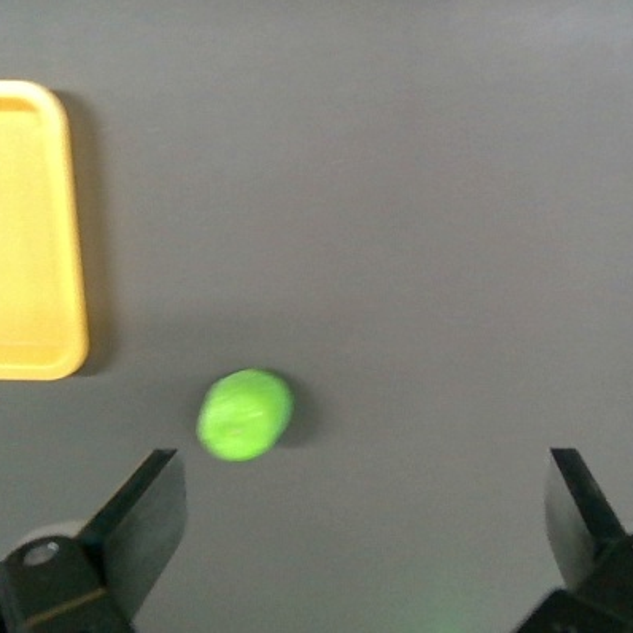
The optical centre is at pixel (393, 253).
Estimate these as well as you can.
Q: Using the camera axes x right, y down, z forward, what are the x, y, z coordinates of the apple in centimetres?
A: [-12.8, 13.8, 52.5]
